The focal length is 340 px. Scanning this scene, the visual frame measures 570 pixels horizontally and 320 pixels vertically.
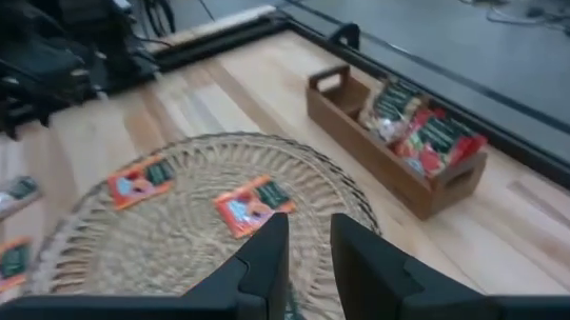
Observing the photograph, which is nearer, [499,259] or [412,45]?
[499,259]

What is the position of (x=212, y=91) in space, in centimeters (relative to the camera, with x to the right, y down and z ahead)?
(-12.9, -12.2, 60.3)

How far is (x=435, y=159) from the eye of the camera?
35.7 cm

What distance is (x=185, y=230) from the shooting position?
14.91 inches

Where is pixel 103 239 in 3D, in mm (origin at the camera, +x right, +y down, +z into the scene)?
(-205, 90, 379)

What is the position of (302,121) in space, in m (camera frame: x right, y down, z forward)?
(0.027, -0.058, 0.516)

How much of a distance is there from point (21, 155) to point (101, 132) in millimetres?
122

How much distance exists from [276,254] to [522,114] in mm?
2086

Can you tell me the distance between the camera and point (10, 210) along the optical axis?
42.7 centimetres

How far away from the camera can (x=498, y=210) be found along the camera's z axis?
36.9 cm

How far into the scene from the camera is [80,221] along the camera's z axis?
402 mm

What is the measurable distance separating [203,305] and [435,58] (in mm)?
2549

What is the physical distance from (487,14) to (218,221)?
3087 millimetres

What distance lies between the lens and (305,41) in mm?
718

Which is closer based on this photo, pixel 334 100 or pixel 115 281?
pixel 115 281

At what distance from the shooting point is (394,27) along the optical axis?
8.832 ft

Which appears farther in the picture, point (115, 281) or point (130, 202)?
point (130, 202)

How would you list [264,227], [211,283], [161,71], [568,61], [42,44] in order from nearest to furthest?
[211,283] → [264,227] → [42,44] → [161,71] → [568,61]

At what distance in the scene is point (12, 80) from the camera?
0.35m

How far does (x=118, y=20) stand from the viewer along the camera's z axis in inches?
22.34

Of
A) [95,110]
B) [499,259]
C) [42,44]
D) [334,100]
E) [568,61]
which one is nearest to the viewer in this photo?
[499,259]

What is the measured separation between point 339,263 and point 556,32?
3052mm

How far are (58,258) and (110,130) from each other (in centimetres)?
24.0
